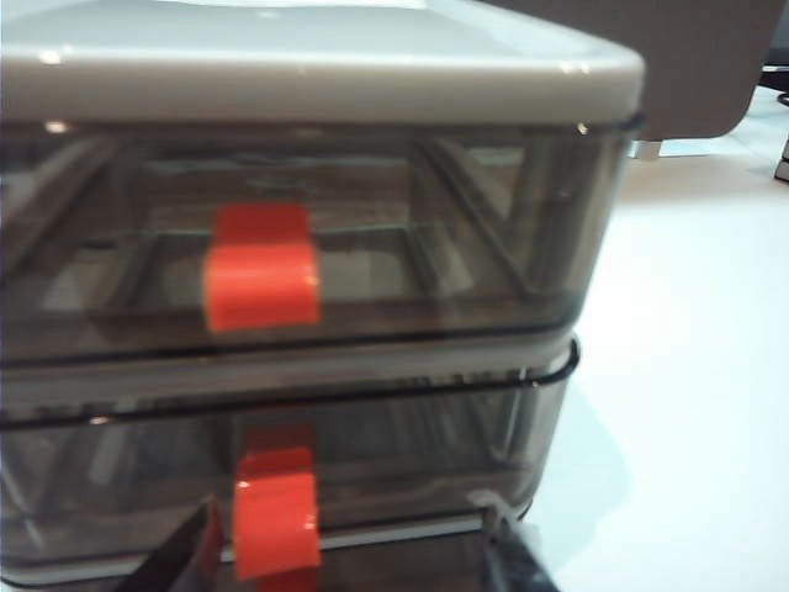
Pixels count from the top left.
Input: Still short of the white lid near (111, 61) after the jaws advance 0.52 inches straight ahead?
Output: yes
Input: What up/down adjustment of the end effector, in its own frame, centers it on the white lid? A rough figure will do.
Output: up: 3 inches
